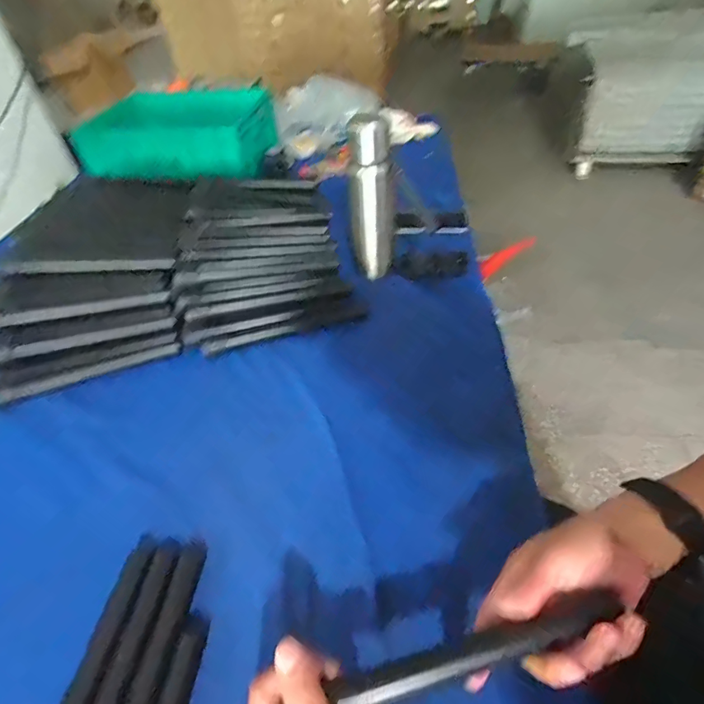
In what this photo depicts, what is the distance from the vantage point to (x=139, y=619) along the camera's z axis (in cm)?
37.7

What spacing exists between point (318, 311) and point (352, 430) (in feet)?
0.715

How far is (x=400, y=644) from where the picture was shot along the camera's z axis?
1.195 feet

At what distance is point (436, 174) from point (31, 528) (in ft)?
4.032

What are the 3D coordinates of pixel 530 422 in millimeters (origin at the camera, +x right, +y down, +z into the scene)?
(594, 236, 1442)

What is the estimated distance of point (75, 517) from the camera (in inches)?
18.87

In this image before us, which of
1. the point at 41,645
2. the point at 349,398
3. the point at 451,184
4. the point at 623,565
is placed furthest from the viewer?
the point at 451,184

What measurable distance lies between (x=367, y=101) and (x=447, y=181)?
1.102 ft

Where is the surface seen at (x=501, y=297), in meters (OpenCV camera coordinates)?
(0.653, -0.235, 1.886)

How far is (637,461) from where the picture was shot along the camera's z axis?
1.229m

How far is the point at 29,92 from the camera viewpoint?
1.248 m

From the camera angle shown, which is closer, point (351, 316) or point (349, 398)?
point (349, 398)

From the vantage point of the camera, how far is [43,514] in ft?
1.599

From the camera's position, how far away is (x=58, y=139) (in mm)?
1340

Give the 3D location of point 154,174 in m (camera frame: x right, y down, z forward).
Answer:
(-0.474, -0.426, 1.037)

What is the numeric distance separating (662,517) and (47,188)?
162.3 centimetres

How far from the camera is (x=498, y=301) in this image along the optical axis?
6.258 feet

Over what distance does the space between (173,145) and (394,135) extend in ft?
1.983

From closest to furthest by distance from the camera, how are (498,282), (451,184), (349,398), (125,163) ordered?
(349,398), (125,163), (451,184), (498,282)

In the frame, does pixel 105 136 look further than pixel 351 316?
Yes

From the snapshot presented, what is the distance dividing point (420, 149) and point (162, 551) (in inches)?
47.53

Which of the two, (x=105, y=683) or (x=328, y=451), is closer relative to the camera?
(x=105, y=683)

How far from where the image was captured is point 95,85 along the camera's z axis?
4.978 ft
